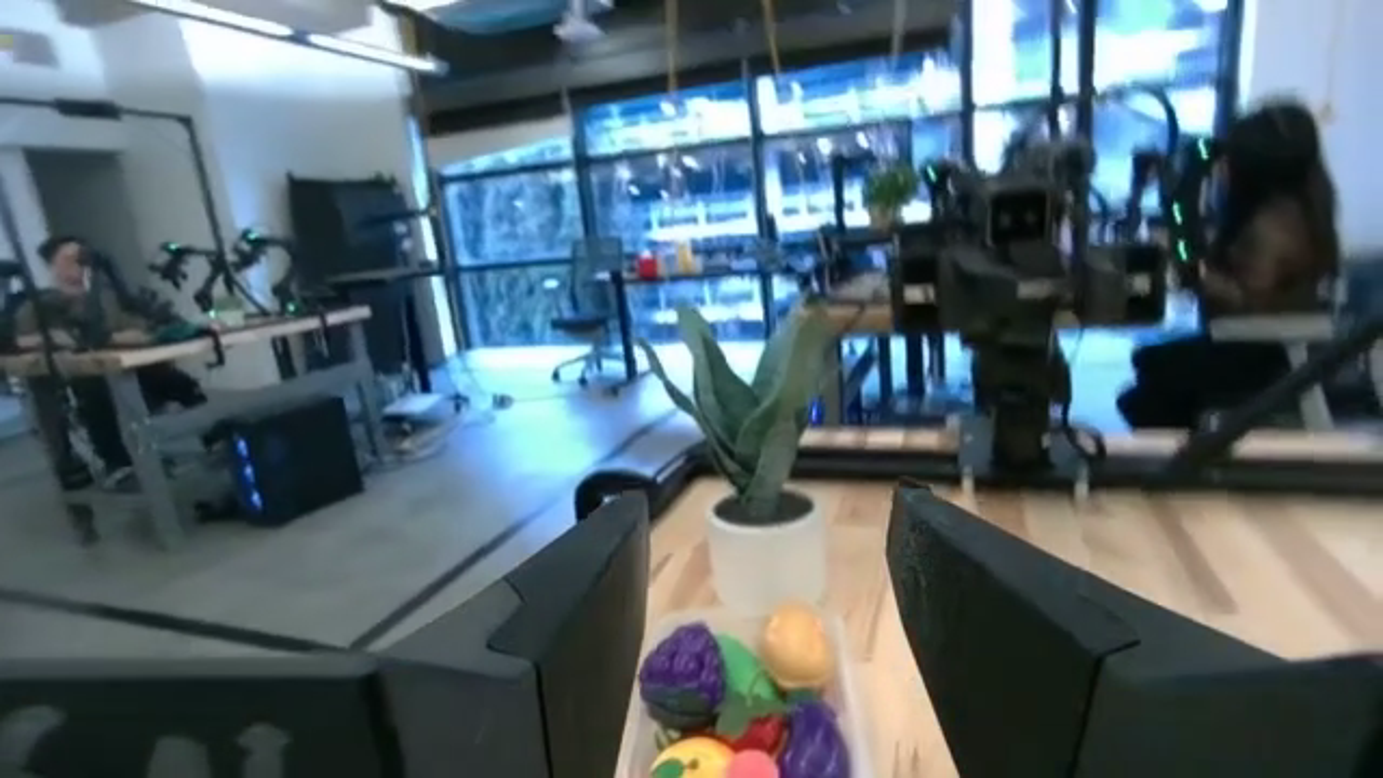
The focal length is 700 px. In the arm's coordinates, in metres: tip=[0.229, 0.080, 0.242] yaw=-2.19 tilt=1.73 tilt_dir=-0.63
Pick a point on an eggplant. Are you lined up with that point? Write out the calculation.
Eggplant: at (813, 714)
Where the gripper would land if lowered vertically: below the picture
Offset right in the picture ~ 0.031 m
Offset up in the picture ~ 0.214 m
Picture right, in the arm's axes = (cos(yaw), sin(yaw)) = (cos(-2.19), sin(-2.19)) = (-0.580, -0.814)
Picture up, in the arm's axes = (-sin(yaw), cos(yaw)) = (0.814, -0.580)
Move = offset right * picture right + offset up * picture up = 0.031 * (-0.580, -0.814) + 0.214 * (0.814, -0.580) = (0.156, -0.149) m
Target = tip + move = (0.229, 0.080) + (0.156, -0.149) = (0.385, -0.069) m
Length of the move = sqrt(0.156**2 + (-0.149)**2) = 0.216 m
Lined up (within 0.02 m)? 0.216 >= 0.02, so no
